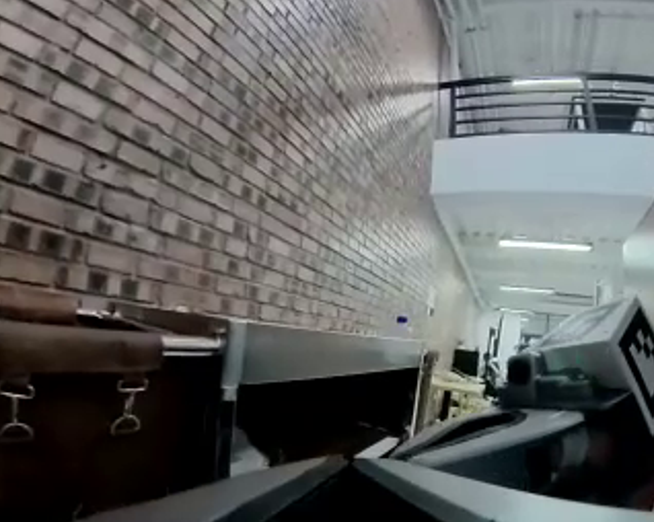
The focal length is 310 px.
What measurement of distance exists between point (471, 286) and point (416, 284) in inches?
116.06

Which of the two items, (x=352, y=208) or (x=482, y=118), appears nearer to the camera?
(x=352, y=208)

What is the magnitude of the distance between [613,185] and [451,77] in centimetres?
235.7

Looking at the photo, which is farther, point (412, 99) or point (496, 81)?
point (496, 81)

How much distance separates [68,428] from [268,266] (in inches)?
34.34

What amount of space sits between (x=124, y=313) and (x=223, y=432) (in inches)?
16.85

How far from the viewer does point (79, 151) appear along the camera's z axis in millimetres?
560

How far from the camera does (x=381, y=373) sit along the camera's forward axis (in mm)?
958

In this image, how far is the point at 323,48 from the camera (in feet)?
4.40

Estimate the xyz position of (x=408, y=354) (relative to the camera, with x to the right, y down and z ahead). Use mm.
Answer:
(224, 255, 808)

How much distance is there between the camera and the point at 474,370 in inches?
173.51

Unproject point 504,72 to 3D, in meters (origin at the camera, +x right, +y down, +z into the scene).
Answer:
(2.537, -2.865, 3.950)

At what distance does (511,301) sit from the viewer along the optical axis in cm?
480.4

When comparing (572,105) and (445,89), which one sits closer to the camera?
(572,105)

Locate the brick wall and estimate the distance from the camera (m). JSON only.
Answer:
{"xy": [202, 54], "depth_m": 0.811}

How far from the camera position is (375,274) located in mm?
1865

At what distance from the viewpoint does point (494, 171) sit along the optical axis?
8.672 ft

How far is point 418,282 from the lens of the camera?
2.73m
